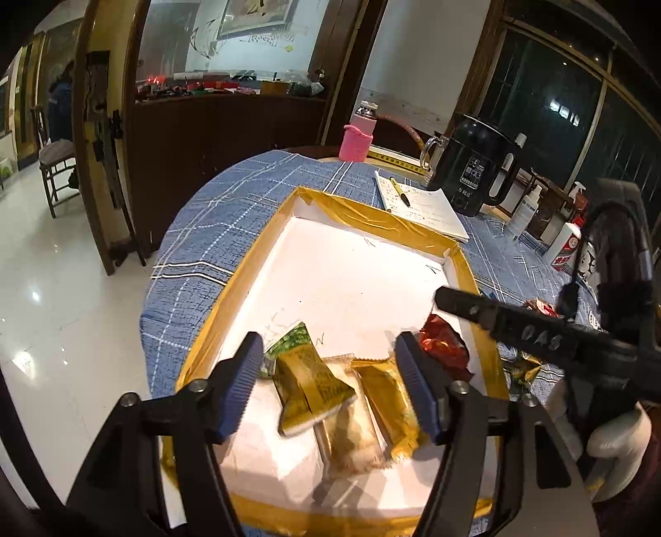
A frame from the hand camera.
**Question:** Depth reading at point (444,109)? Use a full sentence.
**Answer:** Along the camera's viewing axis, point (444,109) is 133.0 centimetres out.

**Question:** Give the 3D distance separating point (343,60) and point (375,193). Use a full sentence.
**Answer:** Between point (343,60) and point (375,193), the distance is 141.1 centimetres.

**Question:** Is the distance from the camera to point (492,365) greater than the distance to point (375,193)? Yes or no?
**Answer:** no

**Question:** I need to know if point (222,264) is closer than 53 centimetres to the camera. Yes or no?
**Answer:** yes

